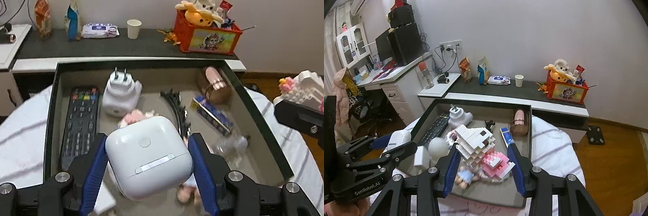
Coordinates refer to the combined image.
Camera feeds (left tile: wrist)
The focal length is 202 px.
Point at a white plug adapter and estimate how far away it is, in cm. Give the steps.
Pixel: (120, 95)
Opposite edges: (114, 116), (128, 73)
Span in pixels = sqrt((128 - 114)^2 + (116 - 73)^2) = 45 px
True span ≈ 6.4 cm
Distance from the camera = focal length * true span / span in pixels = 202 * 6.4 / 45 = 28.7 cm
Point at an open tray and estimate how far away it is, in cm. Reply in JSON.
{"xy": [52, 120], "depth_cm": 21.8}
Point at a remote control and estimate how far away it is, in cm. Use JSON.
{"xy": [81, 123], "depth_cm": 25.1}
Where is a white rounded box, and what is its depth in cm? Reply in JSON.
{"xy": [148, 157], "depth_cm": 9.7}
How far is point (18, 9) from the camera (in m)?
0.900
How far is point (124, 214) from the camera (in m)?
0.190
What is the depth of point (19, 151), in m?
0.221
